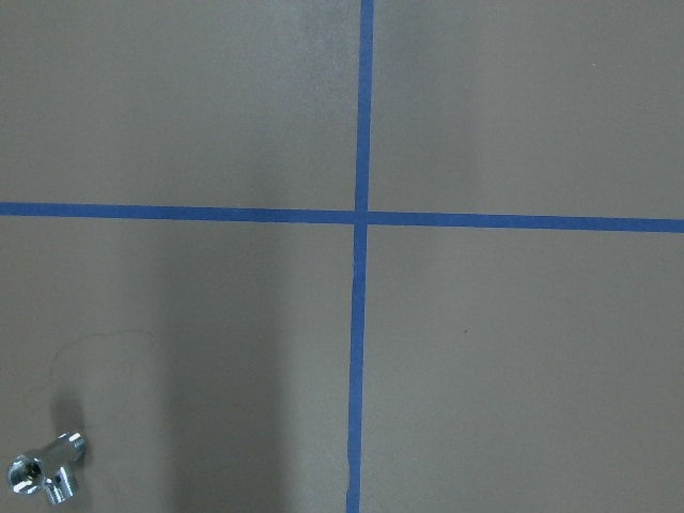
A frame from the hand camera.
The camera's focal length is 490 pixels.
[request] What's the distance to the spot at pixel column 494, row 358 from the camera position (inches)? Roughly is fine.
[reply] Around 15 inches.
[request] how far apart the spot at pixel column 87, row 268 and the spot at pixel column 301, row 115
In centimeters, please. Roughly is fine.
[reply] Roughly 20 centimeters in a straight line.
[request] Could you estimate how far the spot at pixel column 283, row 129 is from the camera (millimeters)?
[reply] 377 millimeters or so.
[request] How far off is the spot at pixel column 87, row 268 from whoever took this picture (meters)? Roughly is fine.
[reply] The camera is 0.37 meters from the spot at pixel column 87, row 268.
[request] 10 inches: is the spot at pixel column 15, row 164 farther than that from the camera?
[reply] yes
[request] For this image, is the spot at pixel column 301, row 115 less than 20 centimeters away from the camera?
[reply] no
